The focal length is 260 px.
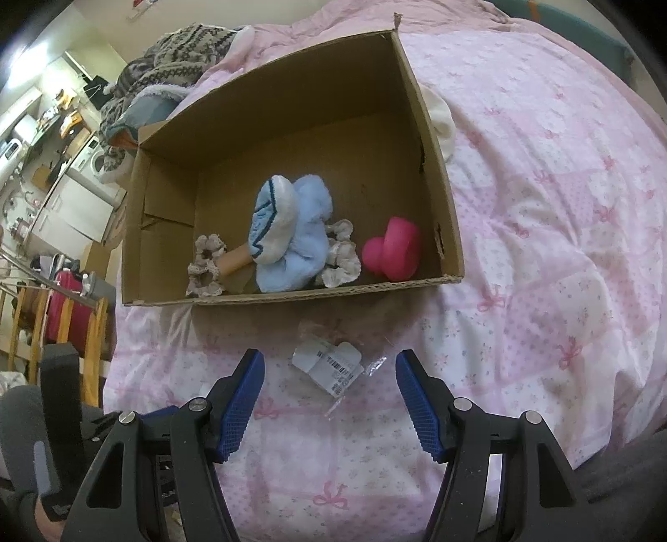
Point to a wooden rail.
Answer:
[63,321]

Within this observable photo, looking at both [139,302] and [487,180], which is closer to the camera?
[139,302]

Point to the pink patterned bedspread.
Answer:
[542, 209]

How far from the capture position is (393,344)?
6.89 inches

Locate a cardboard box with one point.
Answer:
[451, 234]

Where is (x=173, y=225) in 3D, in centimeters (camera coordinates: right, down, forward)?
(-18.9, -5.7, 25.9)

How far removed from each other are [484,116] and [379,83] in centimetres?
17.1

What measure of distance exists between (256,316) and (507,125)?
0.370 meters

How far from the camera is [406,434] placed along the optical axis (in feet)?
0.451

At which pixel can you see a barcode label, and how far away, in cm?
(334,363), 17.4 cm

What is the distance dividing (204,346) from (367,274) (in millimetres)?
181

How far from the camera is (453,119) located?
25.7 centimetres

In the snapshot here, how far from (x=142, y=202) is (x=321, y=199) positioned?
0.202 m

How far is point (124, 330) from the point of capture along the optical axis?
0.971 feet

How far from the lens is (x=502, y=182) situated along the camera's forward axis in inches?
8.31

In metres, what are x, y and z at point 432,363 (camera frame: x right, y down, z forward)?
(0.066, 0.061, 0.154)

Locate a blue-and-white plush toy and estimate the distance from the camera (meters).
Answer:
(288, 234), 0.173 meters

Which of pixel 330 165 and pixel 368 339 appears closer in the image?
pixel 368 339

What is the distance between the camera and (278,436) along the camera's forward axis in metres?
0.171

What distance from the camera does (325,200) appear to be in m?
0.184

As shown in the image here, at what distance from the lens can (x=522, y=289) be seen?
156 mm

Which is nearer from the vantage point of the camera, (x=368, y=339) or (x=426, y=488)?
(x=426, y=488)
